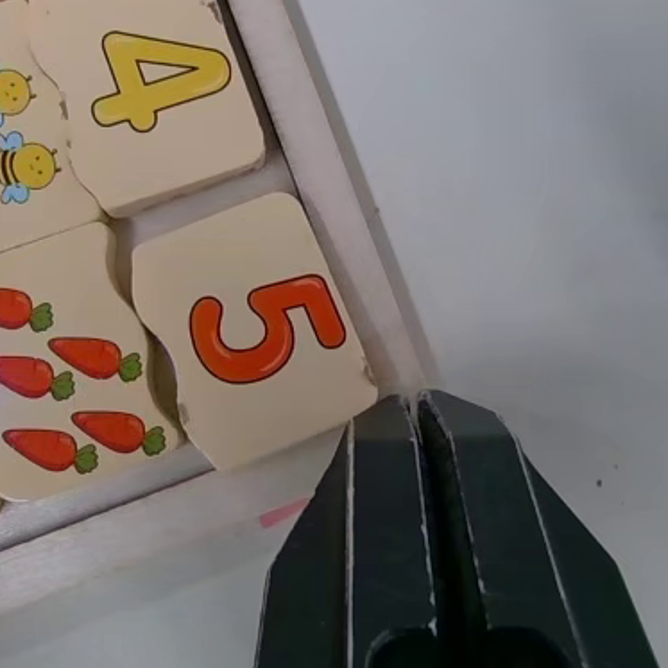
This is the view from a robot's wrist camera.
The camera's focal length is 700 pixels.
- the tile located at column 235, row 292 span across: 2.6 cm
